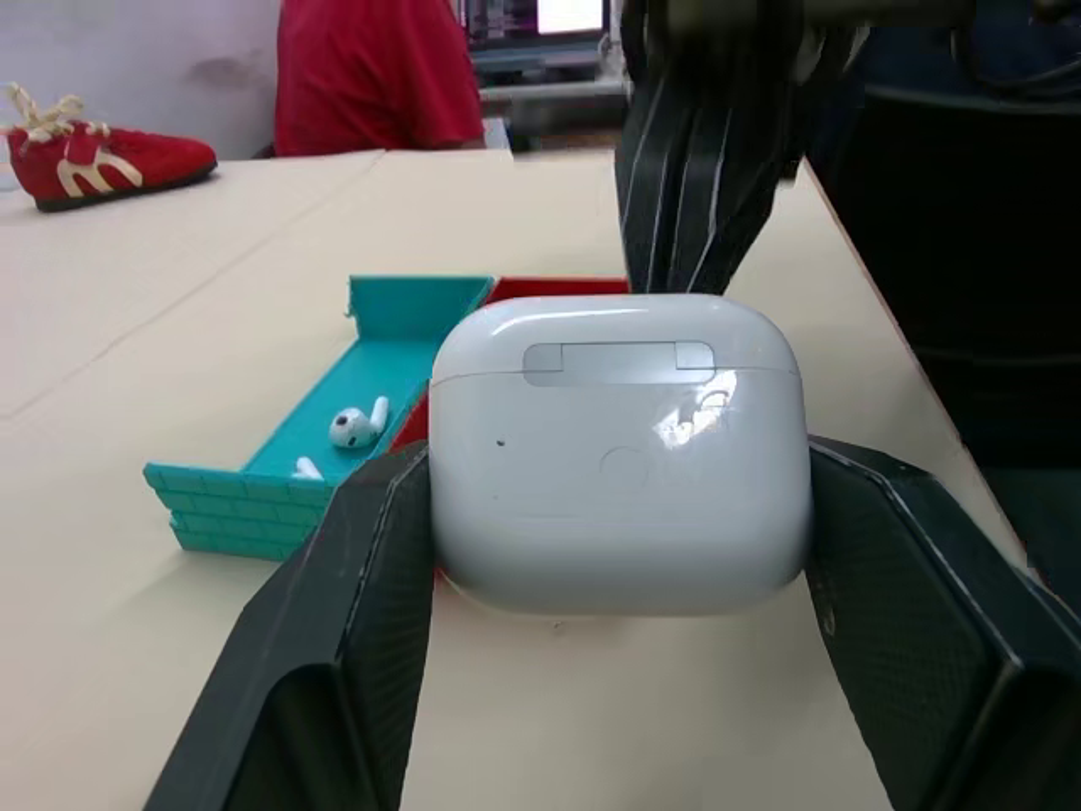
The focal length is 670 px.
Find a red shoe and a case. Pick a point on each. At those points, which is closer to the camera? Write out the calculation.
Red shoe: pixel (70, 161), depth ≈ 62.3 cm
Case: pixel (620, 468), depth ≈ 8.4 cm
Depths: 8.4 < 62.3
Closer to the camera: case
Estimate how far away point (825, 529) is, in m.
0.089
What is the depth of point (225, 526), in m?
0.206
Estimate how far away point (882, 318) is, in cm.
32.8
